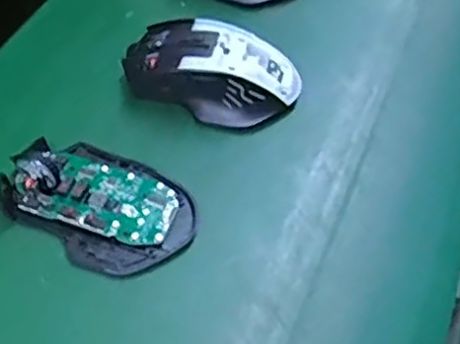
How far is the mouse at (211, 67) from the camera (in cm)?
44.2
